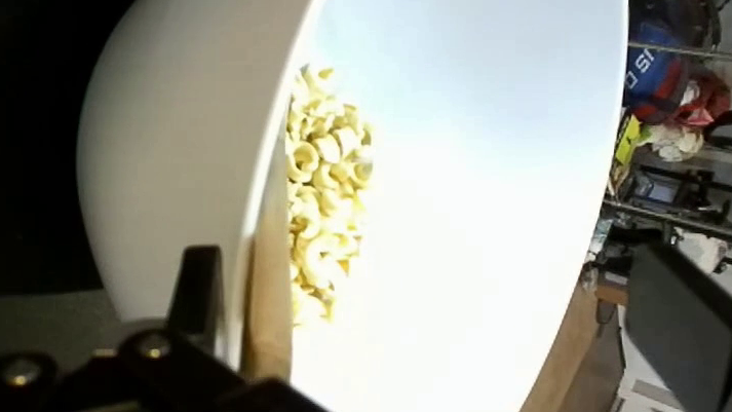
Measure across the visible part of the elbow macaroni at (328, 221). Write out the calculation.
True size ≈ 13.6 cm
Edges: (328, 69), (328, 322)
Size in the image = 322 - 69 = 253 px
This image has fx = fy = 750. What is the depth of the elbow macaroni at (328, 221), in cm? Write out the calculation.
Depth = focal length · true size / size in the image = 750 · 13.6 / 253 = 40.3 cm
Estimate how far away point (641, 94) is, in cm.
228.2
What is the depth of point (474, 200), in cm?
41.1
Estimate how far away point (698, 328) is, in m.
0.133
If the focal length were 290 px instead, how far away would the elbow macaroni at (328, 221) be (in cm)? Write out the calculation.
Depth = focal length · true size / size in the image = 290 · 13.6 / 253 = 15.6 cm
